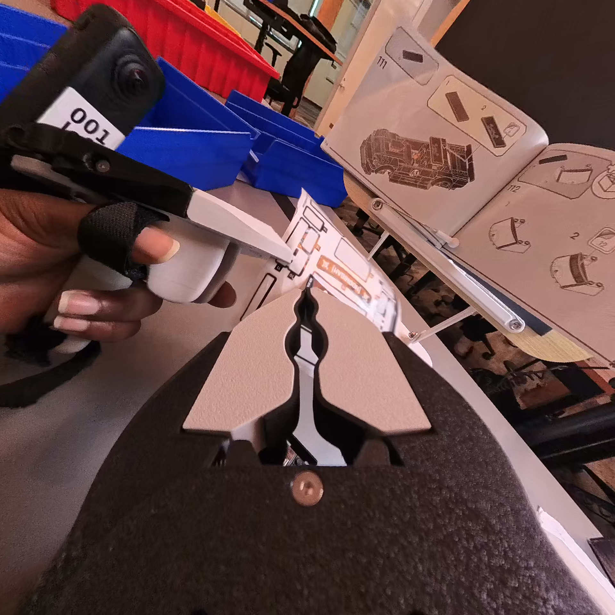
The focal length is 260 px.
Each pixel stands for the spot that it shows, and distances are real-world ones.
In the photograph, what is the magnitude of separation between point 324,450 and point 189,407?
8.32 inches

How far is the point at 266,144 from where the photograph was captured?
0.66m

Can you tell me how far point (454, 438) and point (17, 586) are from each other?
209 millimetres

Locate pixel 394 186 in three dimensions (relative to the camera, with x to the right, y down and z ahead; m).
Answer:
(0.094, -0.132, 0.281)

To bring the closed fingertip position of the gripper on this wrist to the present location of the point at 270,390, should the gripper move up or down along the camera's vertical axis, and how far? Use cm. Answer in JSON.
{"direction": "down", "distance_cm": 3.2}

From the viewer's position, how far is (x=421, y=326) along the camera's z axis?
1.676 ft

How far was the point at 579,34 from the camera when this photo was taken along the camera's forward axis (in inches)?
8.76

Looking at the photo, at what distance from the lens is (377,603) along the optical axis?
0.122 ft

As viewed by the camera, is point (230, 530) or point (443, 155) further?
point (443, 155)

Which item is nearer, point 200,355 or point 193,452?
point 193,452

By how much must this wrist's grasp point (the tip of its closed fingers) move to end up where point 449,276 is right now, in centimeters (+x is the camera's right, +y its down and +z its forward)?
(15.3, -2.6, 13.5)

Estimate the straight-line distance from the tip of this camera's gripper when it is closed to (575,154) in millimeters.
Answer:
264

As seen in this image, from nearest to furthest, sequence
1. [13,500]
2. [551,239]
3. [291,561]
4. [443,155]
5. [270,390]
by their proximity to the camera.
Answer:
[291,561] → [270,390] → [13,500] → [551,239] → [443,155]

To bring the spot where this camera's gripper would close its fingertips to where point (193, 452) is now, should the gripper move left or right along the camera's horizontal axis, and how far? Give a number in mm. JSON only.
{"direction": "left", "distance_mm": 26}

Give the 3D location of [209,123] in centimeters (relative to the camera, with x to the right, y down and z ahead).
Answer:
(-17.2, -32.3, 45.3)

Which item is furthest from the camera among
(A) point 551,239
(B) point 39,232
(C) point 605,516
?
(C) point 605,516

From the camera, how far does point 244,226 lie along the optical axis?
12.8cm

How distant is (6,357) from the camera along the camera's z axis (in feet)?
0.56

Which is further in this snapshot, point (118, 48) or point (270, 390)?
point (118, 48)

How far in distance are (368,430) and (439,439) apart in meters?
0.02

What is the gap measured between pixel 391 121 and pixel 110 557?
35.1 centimetres

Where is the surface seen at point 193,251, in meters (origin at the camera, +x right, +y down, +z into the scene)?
(-0.058, -0.028, 0.131)

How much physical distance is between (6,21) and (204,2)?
0.64m

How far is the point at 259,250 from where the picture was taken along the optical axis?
0.14m

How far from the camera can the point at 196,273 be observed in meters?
0.13

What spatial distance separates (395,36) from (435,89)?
0.199 feet

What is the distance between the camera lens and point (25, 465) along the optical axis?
5.81 inches
